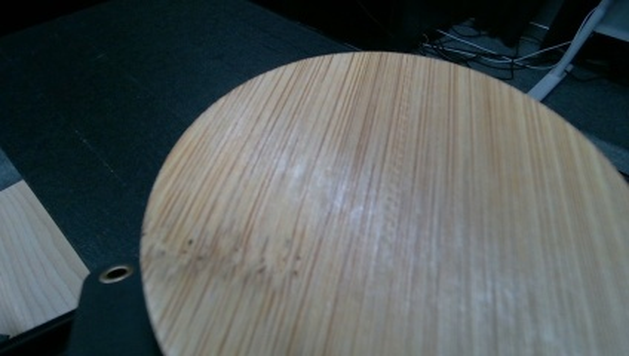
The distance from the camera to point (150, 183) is 43.5 cm.
